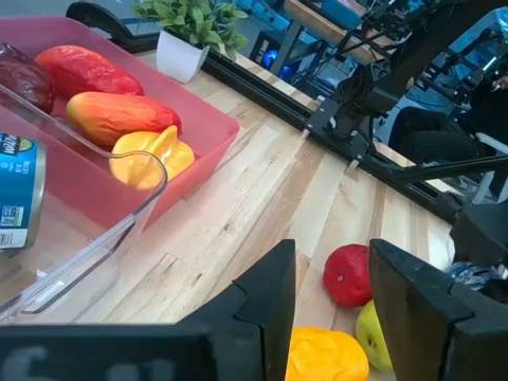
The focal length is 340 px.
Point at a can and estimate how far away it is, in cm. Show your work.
Pixel: (4, 164)
Edges: (4, 132), (4, 251)
Apparent size = 251 - 132 = 119 px
Real size ≈ 7.7 cm
Depth = focal length · real size / apparent size = 340 · 7.7 / 119 = 22.0 cm
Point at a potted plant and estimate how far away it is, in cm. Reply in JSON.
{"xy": [195, 20], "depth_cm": 47.8}
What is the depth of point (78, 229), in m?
0.293
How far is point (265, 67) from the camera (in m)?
2.394
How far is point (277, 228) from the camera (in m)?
0.419
